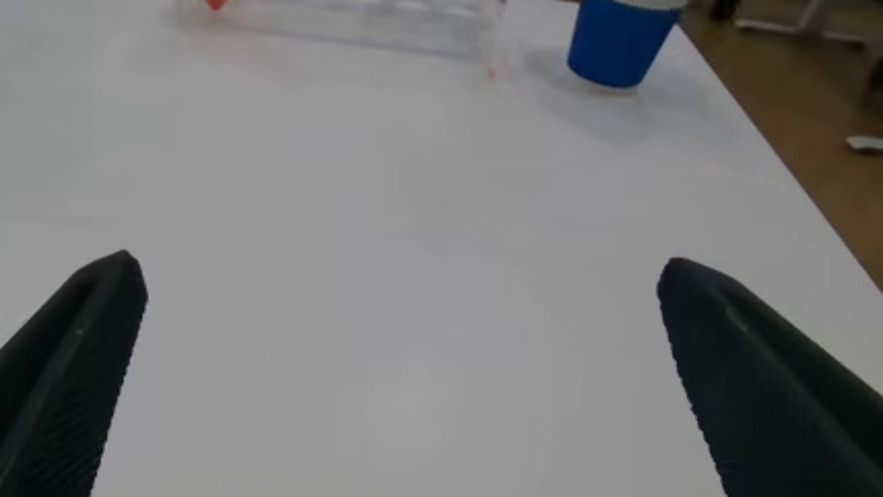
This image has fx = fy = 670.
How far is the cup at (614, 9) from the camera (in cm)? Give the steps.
True size ≈ 6.4 cm
Edge pixels: (582, 2), (674, 22)
Size in the image = √((674 − 582)² + (22 − 2)²) = 94 px
Distance = focal length × true size / size in the image = 670 × 6.4 / 94 = 45.6 cm
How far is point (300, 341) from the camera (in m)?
0.296
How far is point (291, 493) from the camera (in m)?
0.244
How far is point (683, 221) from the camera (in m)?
0.396
